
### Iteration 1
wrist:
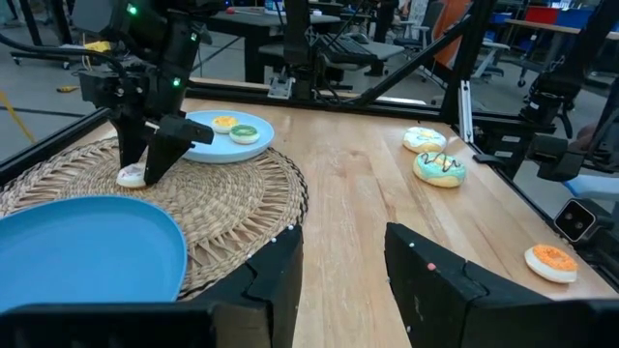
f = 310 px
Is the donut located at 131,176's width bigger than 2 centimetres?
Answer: Yes

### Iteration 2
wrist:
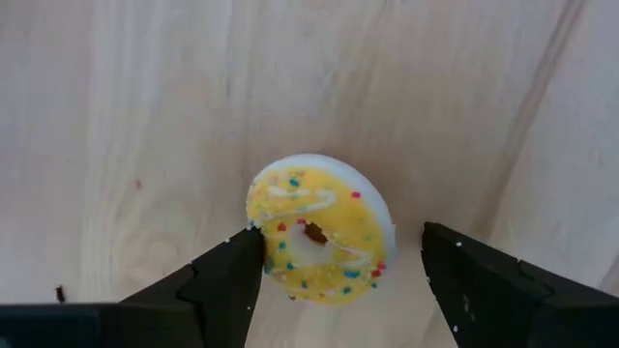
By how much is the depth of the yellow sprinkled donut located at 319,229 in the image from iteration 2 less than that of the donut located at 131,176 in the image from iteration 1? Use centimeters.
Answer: 29.4 centimetres
